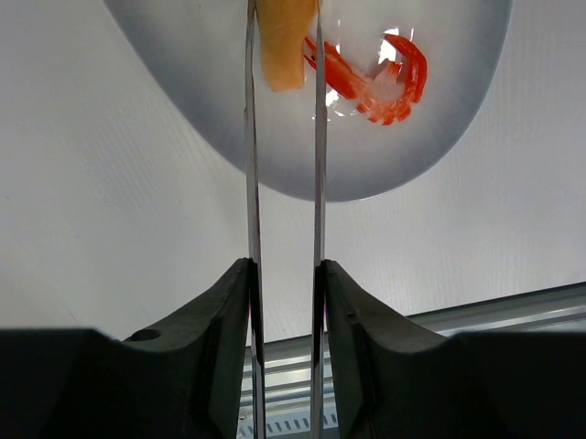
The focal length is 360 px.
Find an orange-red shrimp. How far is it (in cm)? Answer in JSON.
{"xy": [359, 89], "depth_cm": 21.0}
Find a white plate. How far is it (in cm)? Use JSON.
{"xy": [188, 41], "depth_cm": 19.7}
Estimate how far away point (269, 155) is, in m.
0.22
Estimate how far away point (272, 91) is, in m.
0.22
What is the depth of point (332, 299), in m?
0.12
